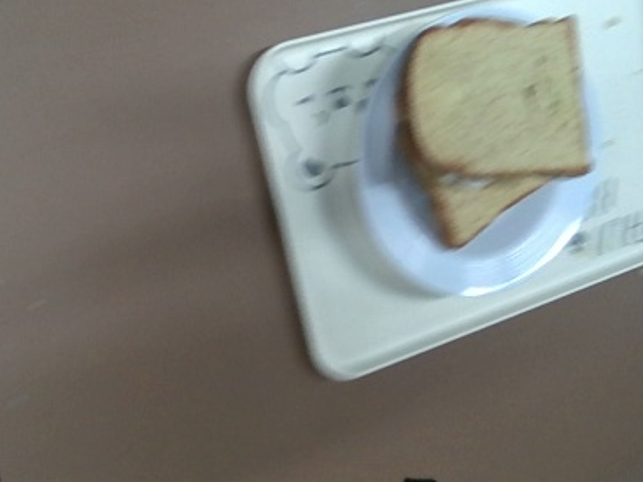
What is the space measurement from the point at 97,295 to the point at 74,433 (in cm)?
10.5

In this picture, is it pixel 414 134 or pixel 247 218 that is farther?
pixel 247 218

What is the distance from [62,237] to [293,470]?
0.872 feet

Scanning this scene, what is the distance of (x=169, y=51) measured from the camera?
0.471 m

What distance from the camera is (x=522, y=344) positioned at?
0.630 meters

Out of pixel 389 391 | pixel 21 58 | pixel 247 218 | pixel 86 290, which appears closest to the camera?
pixel 21 58

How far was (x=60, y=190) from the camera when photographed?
0.454m

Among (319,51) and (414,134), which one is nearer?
(414,134)

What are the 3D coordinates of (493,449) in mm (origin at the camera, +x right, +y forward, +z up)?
(155, 633, -190)

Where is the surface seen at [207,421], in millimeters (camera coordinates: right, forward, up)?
(-89, 519, -140)

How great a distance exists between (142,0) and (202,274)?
19.8 centimetres

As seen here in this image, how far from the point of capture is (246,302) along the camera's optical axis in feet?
1.704

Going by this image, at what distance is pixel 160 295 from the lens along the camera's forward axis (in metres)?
0.492

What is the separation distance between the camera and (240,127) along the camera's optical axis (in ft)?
1.637

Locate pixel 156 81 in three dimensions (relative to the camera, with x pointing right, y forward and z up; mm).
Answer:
(-116, 470, 112)

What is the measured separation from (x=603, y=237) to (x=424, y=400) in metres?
0.222

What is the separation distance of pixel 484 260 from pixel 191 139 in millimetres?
273

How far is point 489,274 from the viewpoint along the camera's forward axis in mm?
602

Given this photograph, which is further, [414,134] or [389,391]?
[389,391]

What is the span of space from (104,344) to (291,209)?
6.78 inches

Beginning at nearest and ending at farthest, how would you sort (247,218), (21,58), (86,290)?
(21,58), (86,290), (247,218)

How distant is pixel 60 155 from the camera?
17.73 inches

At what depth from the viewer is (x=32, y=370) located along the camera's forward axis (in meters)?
0.461
